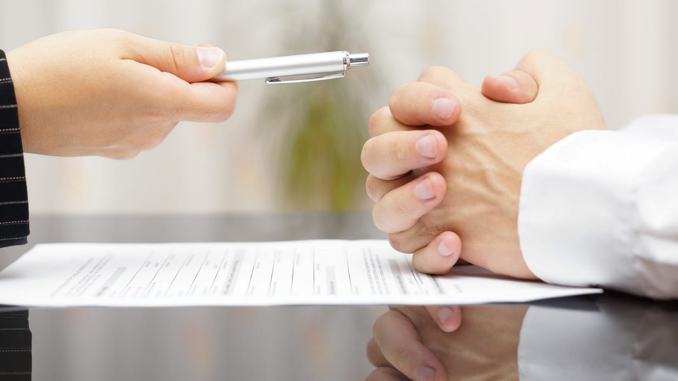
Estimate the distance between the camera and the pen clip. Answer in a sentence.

I'd estimate 59.8 cm.

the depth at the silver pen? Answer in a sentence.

It's about 55.1 cm away.

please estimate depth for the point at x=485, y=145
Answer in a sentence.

That's 52.4 cm.

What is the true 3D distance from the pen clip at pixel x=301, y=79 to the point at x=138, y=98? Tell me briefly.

Just about 11.3 cm.

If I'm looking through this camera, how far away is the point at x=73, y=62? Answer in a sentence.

Its depth is about 52.4 cm.

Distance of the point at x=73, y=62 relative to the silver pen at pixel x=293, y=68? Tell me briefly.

Straight line: 12.8 cm.

